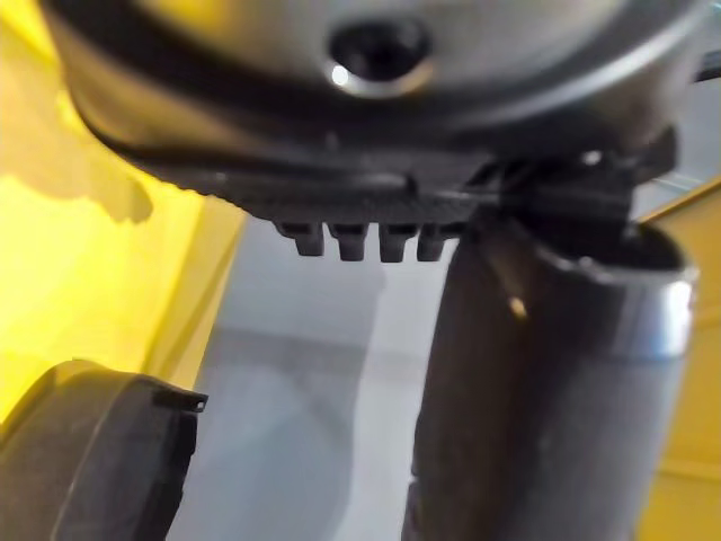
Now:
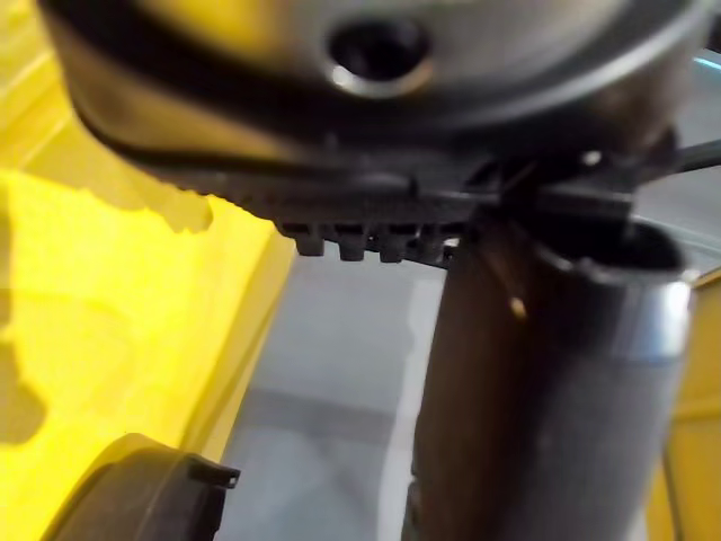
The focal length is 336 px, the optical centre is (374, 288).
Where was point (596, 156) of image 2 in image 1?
on the gripper
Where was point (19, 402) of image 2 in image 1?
out of view
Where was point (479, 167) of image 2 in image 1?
on the gripper
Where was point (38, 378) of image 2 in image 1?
out of view
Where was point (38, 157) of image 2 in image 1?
out of view
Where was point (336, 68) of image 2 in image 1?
moved
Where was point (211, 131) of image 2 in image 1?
moved
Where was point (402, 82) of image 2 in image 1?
moved
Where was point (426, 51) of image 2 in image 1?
on the gripper
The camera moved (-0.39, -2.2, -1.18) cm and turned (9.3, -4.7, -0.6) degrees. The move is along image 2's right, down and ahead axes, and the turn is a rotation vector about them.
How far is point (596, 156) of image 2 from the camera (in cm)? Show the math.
Same point in image 1: it moves with the camera, so can't triangulate
Depth ~ 5.0 cm
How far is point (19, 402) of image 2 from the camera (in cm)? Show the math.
Same point in image 1: out of view, so can't triangulate
Depth ~ 12.2 cm
